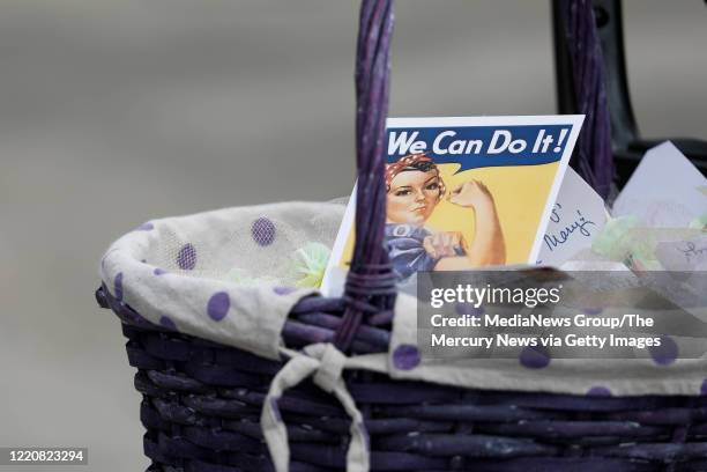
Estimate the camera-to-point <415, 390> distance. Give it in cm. 61.7 centimetres
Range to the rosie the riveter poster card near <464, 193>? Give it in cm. 76.4 centimetres
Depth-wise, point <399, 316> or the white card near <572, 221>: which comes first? point <399, 316>
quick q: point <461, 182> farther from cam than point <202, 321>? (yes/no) yes
